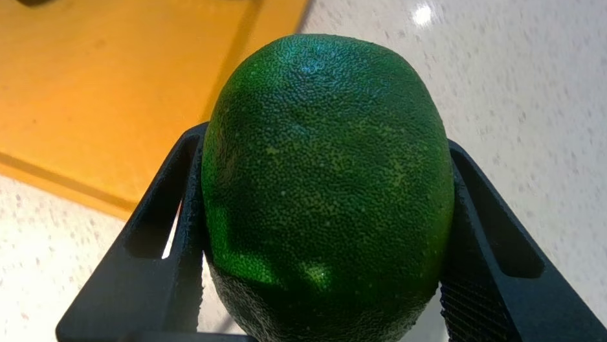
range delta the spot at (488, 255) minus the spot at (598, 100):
-23.9 cm
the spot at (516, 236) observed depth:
9.2 cm
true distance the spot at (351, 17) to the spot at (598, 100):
19.6 cm
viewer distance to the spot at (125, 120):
26.9 cm
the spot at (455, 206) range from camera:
9.7 cm
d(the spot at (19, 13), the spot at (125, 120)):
10.1 cm
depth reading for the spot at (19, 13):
26.4 cm
